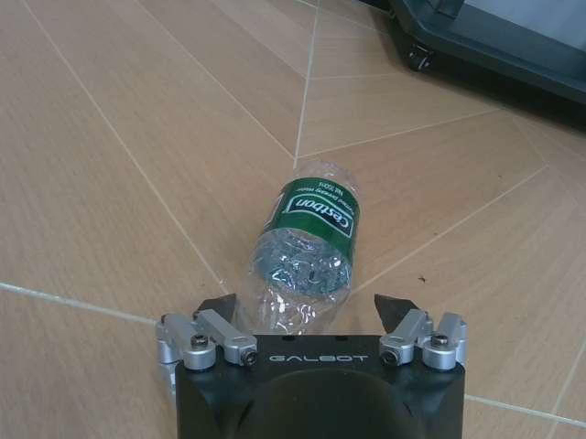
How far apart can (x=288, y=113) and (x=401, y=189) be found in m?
0.15

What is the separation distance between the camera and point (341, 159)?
0.38m

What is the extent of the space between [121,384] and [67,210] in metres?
0.12

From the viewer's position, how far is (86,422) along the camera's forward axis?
6.51 inches

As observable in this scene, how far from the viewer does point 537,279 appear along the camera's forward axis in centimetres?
32.8

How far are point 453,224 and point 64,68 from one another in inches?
15.59

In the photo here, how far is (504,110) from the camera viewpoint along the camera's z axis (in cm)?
60.5

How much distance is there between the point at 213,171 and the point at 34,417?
0.20m

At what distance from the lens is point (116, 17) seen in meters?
0.41

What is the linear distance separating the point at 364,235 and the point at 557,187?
0.34 m

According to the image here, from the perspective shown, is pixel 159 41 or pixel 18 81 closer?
pixel 18 81

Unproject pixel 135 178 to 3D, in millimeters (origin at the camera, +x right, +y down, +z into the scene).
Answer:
(-115, -33, 268)

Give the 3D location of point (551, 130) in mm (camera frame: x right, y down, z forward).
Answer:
(454, -160, 613)

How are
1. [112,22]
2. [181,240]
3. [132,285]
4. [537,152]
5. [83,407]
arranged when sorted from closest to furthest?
[83,407] → [132,285] → [181,240] → [112,22] → [537,152]

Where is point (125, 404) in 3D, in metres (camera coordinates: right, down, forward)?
(-0.080, 0.090, 0.174)

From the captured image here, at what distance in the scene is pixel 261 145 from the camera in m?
0.34

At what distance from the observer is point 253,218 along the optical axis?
0.28 meters

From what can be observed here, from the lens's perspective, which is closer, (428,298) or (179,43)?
(428,298)

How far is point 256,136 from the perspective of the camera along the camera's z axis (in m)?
0.35

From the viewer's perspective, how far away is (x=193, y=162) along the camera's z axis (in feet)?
0.98

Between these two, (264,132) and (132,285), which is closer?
(132,285)

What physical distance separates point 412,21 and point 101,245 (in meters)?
0.57

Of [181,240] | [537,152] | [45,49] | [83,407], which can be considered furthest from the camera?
[537,152]
